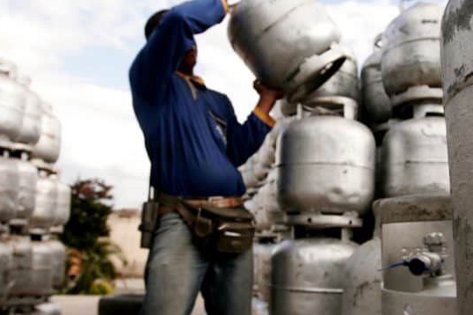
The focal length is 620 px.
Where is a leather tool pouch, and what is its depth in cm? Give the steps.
Location: (220, 227)
Edges: (178, 210), (251, 238)
Size in the image = sqrt((251 - 178)**2 + (238 - 210)**2) = 78 px
Real size ~ 26.6 cm
Depth = focal length * real size / size in the image = 620 * 26.6 / 78 = 211.4 cm
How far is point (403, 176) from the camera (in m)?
2.339
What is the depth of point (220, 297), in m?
2.203
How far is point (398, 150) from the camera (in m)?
2.368
